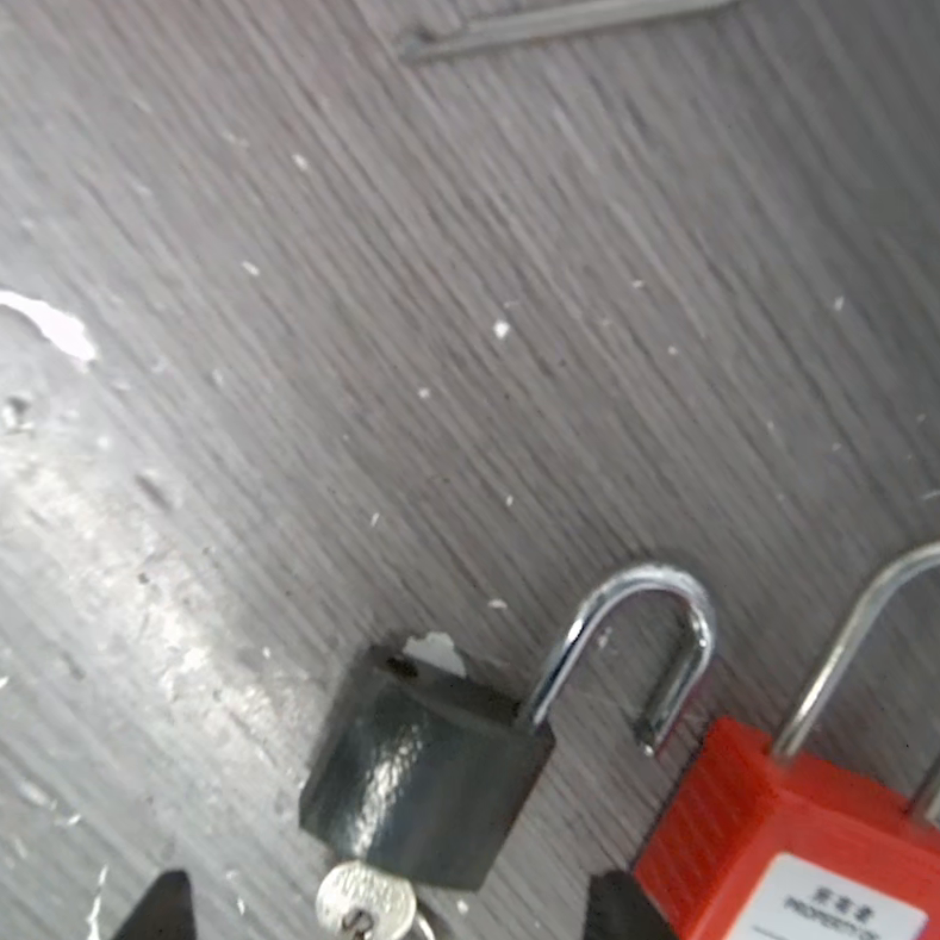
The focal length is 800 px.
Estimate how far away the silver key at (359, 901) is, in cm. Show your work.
Actual span ≈ 1.8 cm
Endpoints: (318, 886), (414, 922)
Span in the image = √((414 − 318)² + (922 − 886)²) = 103 px
Depth = focal length × actual span / span in the image = 800 × 1.8 / 103 = 14.0 cm
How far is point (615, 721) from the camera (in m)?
0.13
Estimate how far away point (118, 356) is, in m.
0.12
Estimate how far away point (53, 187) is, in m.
0.11
